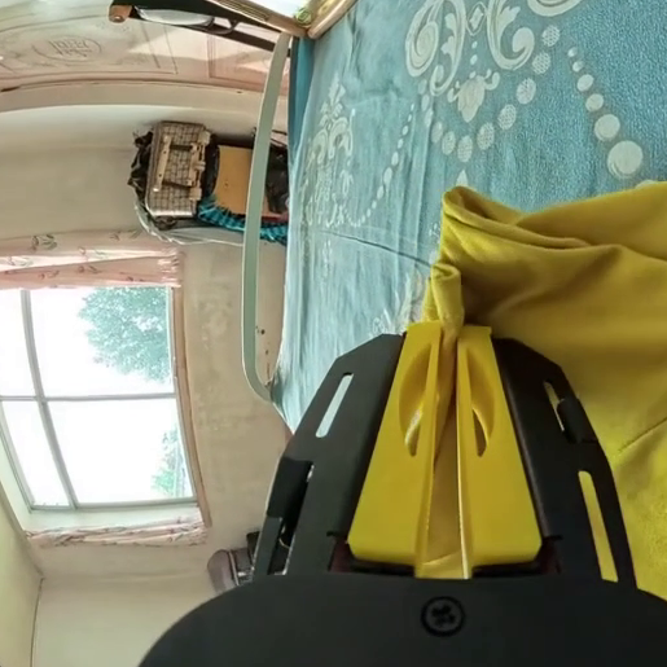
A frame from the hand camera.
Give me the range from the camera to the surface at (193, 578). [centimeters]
387.9 centimeters

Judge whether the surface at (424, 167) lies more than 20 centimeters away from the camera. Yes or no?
yes

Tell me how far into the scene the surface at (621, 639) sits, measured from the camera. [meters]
0.029 meters

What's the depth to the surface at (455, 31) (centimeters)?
28.6 centimeters

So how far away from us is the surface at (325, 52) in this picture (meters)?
0.723 meters

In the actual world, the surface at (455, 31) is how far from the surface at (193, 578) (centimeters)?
525.3 centimeters

